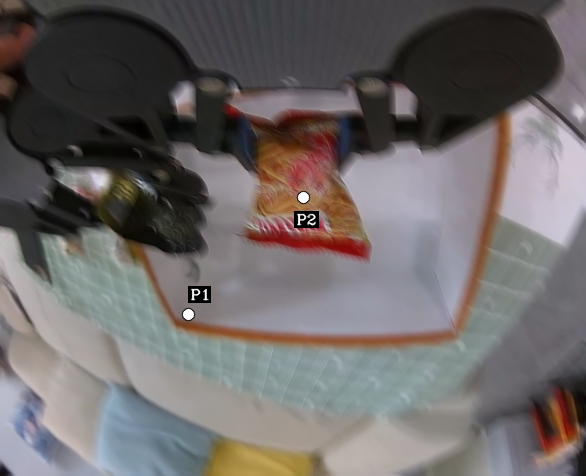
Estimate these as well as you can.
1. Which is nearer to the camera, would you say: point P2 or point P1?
Point P2
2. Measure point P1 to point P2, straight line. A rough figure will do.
22 cm
